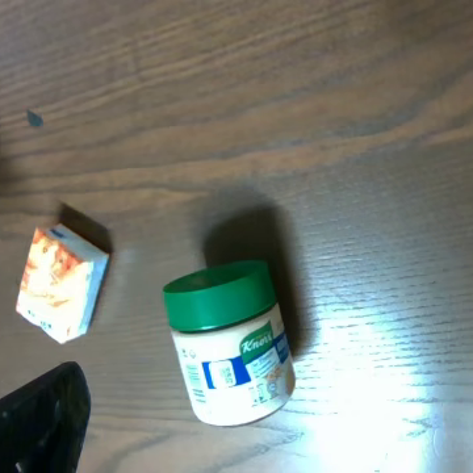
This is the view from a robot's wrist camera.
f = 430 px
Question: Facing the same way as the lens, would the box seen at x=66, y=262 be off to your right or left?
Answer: left

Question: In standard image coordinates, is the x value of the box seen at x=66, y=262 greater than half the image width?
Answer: no

